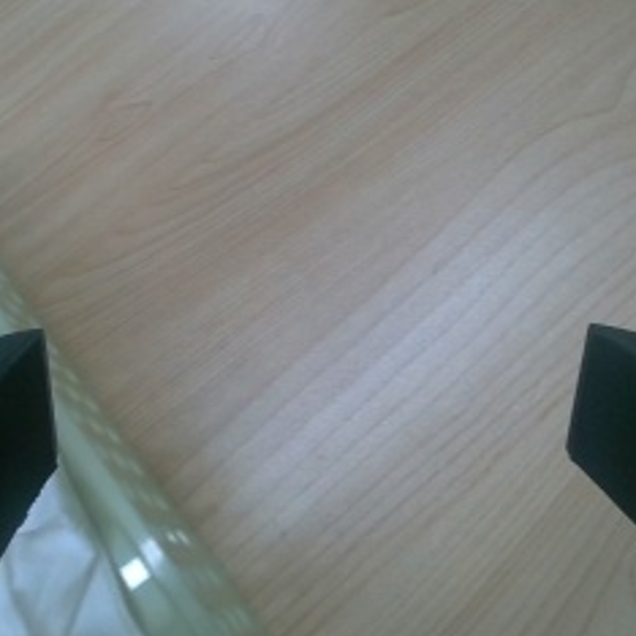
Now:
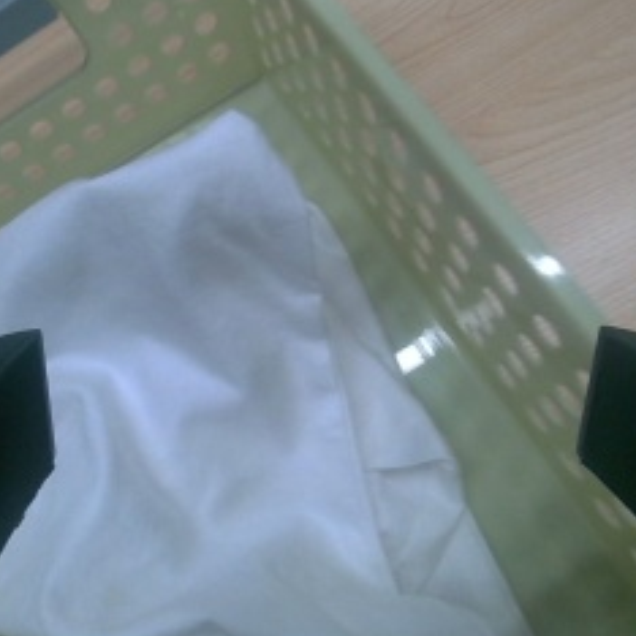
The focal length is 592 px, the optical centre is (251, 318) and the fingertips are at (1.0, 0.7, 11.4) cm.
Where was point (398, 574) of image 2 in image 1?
[34, 626]
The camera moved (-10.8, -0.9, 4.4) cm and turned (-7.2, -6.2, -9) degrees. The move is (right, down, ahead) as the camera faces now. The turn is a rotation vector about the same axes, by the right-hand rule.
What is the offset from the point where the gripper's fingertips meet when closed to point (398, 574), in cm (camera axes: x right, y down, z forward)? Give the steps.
Match in image 1: (34, 626)
Lens distortion: small
Corrected for the turn = (34, 626) rotated by (7.2, 6.2, 9) degrees = (77, 499)
Shift in x = 77 − 398 = -321 px
Pixels from centre = 77 − 251 = -174 px
Depth = (focal length × move right − pixels from centre × move ahead) ÷ shift = (592 × (-10.8) − (-174) × 4.4) ÷ (-321) = (-6393.6 − (-765.6)) ÷ (-321) = -5628 ÷ (-321) = 17.5 cm
Right of the camera = (x − centre x) × depth ÷ focal length = (398 − 251) × 17.5 ÷ 592 = 4.3 cm
Down from the camera = (y − centre y) × depth ÷ focal length = (574 − 318) × 17.5 ÷ 592 = 7.6 cm
Offset = (right, down, depth) − fingertips = (4.3, 7.6, 17.5) − (1.0, 0.7, 11.4) = (3.3, 6.9, 6.1) cm
Would closing now pinch that exact spot? no
